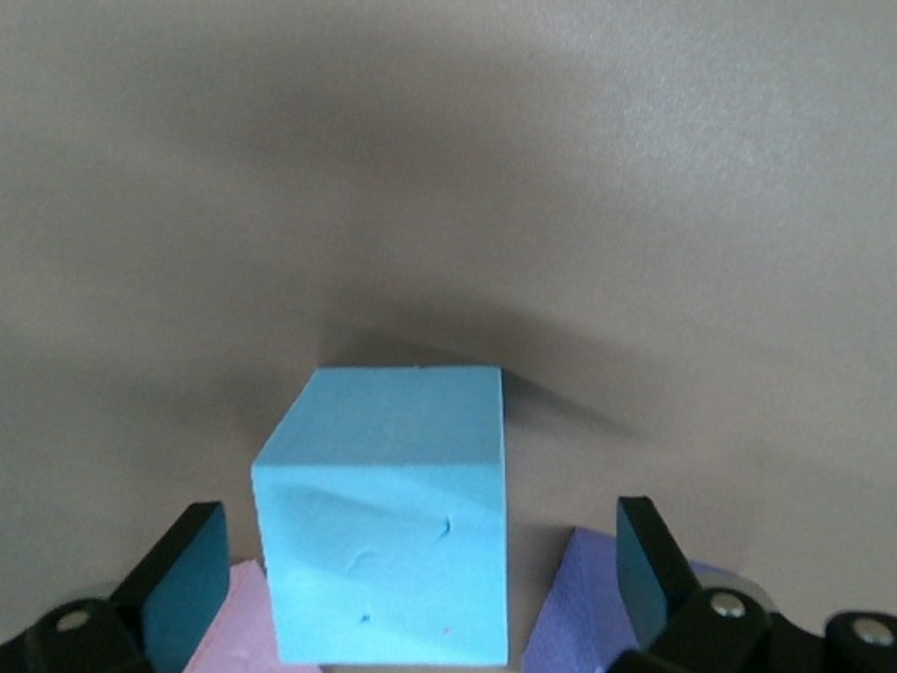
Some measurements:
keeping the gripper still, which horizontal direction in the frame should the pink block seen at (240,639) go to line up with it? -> right
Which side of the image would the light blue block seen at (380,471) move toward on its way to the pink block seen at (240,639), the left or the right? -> left
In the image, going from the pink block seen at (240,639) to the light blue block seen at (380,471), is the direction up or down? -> up
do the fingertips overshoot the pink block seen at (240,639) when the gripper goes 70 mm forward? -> yes
